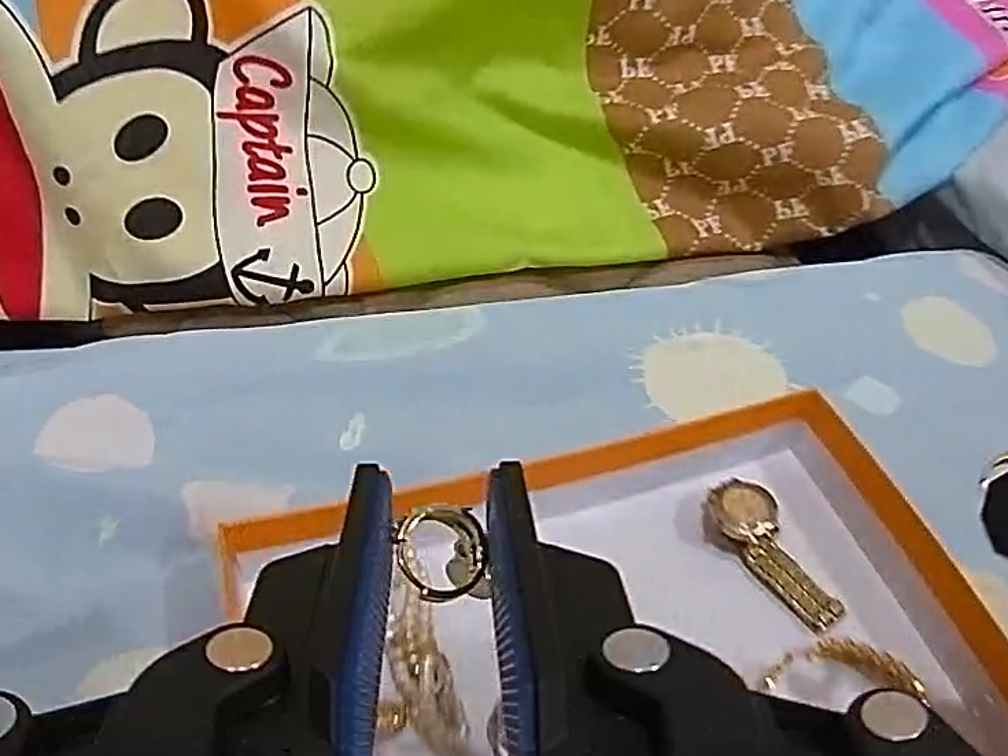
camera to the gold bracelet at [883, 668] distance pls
Along the camera's viewing axis, the gold bracelet at [883, 668] is 210 mm out.
